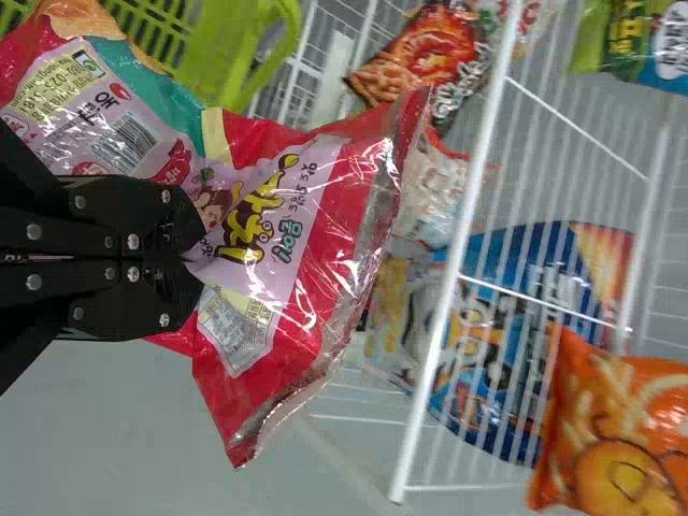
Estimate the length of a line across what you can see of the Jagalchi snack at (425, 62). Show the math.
True span ≈ 12.2 cm
Edges: (399, 35), (463, 100)
Span in the image = √((463 − 399)² + (100 − 35)²) = 91 px
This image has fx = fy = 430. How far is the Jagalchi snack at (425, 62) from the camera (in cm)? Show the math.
Depth = focal length × true span / span in the image = 430 × 12.2 / 91 = 57.6 cm
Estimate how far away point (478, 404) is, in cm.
46.8
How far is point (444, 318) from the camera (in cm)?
31.9
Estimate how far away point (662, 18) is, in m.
0.340
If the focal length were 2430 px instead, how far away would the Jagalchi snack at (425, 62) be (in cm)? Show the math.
Depth = focal length × true span / span in the image = 2430 × 12.2 / 91 = 325.8 cm
